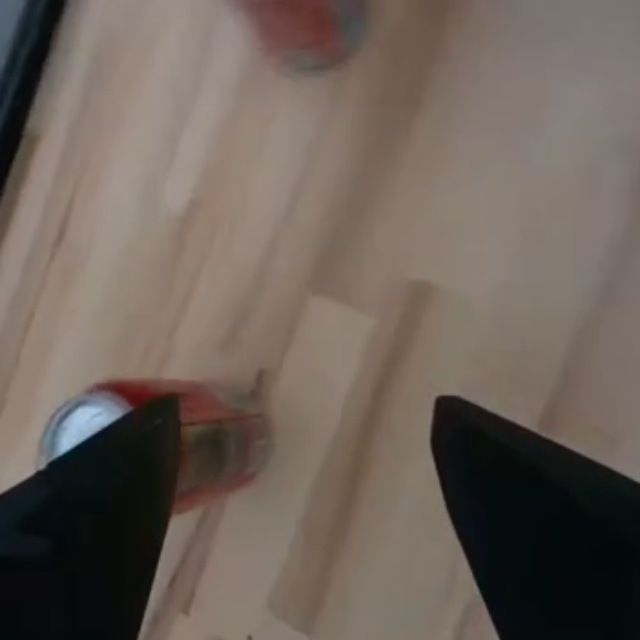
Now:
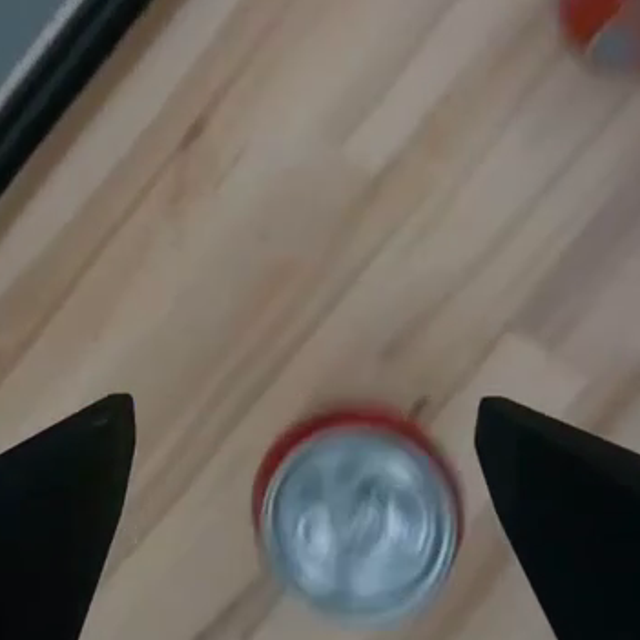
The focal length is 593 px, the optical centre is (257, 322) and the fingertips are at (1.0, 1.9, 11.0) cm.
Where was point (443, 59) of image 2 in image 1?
[202, 115]
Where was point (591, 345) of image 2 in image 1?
[375, 283]
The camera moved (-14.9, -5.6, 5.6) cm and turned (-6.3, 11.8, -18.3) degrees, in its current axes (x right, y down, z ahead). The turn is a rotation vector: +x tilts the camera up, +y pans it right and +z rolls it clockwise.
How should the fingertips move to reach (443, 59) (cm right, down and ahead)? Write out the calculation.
Match in image 1: (202, 115)
Lens distortion: small
Corrected for the turn = (202, 115) rotated by (6.3, -11.8, 18.3) degrees = (157, 4)
Parallax in x = 157 - 443 = -286 px
Pixels from centre = 157 - 257 = -100 px
Depth = (focal length · move right - pixels from centre · move ahead) / parallax = (593 · (-14.9) - (-100) · 5.6) / (-286) = (-8835.7 - (-560)) / (-286) = -8275.7 / (-286) = 28.9 cm
Right of the camera ≈ 9.2 cm
Down from the camera ≈ -13.0 cm
From the fingertips = (right, down, depth) - fingertips = (9.2, -13.0, 28.9) - (1.0, 1.9, 11.0) = (8.2, -14.9, 17.9) cm
Between the fingers? no
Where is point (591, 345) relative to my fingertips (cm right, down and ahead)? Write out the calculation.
Match in image 1: (375, 283)
Lens distortion: small
Corrected for the turn = (375, 283) rotated by (6.3, -11.8, 18.3) degrees = (270, 239)
Parallax in x = 270 - 591 = -321 px
Pixels from centre = 270 - 257 = 13 px
Depth = (focal length · move right - pixels from centre · move ahead) / parallax = (593 · (-14.9) - 13 · 5.6) / (-321) = (-8835.7 - 72.8) / (-321) = -8908.5 / (-321) = 27.8 cm
Right of the camera = (x - centre x) · depth / focal length = (591 - 257) · 27.8 / 593 = 15.7 cm
Down from the camera = (y - centre y) · depth / focal length = (345 - 322) · 27.8 / 593 = 1.1 cm
From the fingertips = (right, down, depth) - fingertips = (15.7, 1.1, 27.8) - (1.0, 1.9, 11.0) = (14.7, -0.8, 16.8) cm
Between the fingers? no
